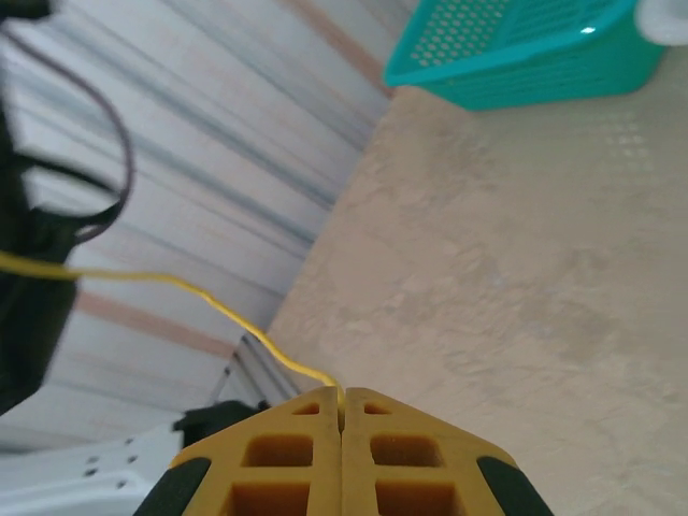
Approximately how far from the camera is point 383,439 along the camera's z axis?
0.07m

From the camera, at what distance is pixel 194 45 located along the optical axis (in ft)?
1.88

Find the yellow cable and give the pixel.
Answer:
(231, 314)

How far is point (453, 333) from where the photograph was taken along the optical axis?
38.3cm

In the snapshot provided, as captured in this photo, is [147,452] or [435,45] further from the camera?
[435,45]

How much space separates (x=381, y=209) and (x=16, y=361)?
42.6 centimetres

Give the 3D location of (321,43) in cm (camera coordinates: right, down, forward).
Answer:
(-3.0, -33.0, 65.7)

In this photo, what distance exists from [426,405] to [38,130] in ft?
1.80

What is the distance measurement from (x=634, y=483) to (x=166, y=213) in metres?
0.59

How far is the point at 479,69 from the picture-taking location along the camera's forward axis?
0.34 meters

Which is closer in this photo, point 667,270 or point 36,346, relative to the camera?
point 36,346

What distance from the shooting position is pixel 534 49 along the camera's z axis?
0.30m

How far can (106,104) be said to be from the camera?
541mm

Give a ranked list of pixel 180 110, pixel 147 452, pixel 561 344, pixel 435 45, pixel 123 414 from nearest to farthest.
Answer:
1. pixel 561 344
2. pixel 147 452
3. pixel 435 45
4. pixel 180 110
5. pixel 123 414

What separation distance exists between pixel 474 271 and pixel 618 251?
121mm

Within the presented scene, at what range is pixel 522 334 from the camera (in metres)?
0.33

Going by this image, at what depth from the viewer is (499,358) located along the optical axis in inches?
13.31

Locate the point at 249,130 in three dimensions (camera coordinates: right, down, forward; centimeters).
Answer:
(-13.7, -18.7, 63.5)
